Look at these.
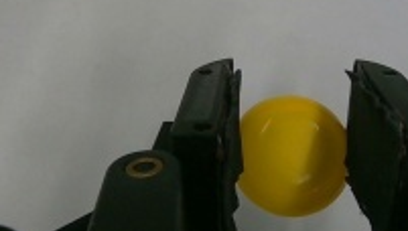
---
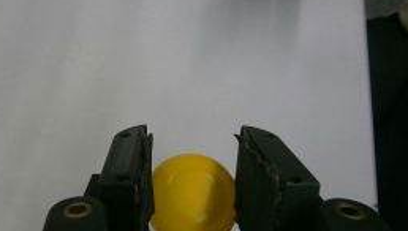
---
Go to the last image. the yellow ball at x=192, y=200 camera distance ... 86 mm
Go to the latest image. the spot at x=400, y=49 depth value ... 333 mm
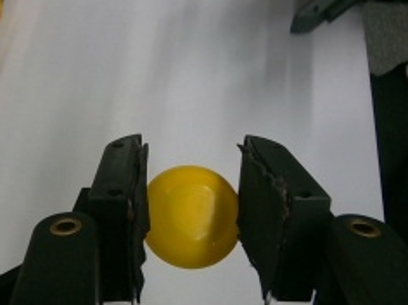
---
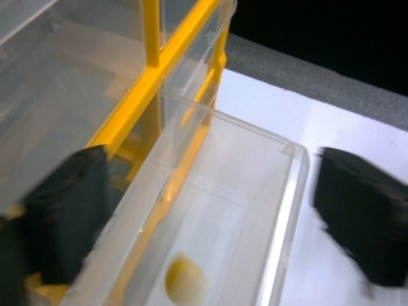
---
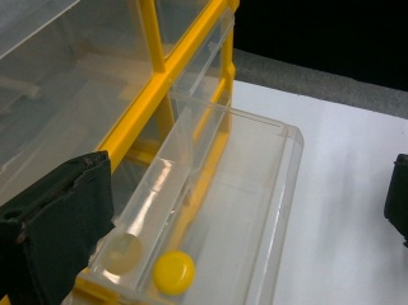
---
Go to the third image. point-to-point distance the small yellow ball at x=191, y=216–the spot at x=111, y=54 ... 266 mm
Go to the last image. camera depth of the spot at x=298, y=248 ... 318 mm
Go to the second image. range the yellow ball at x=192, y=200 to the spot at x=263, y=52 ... 183 mm
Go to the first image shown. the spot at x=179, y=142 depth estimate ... 74 mm
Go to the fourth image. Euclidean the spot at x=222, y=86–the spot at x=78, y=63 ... 370 mm
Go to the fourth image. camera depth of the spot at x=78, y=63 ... 88 mm
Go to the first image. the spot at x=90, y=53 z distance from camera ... 169 mm
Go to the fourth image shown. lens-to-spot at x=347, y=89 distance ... 1273 mm
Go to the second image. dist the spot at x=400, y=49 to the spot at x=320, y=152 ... 171 mm
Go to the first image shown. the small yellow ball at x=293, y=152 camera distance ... 87 mm
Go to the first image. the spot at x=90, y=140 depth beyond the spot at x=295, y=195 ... 70 mm
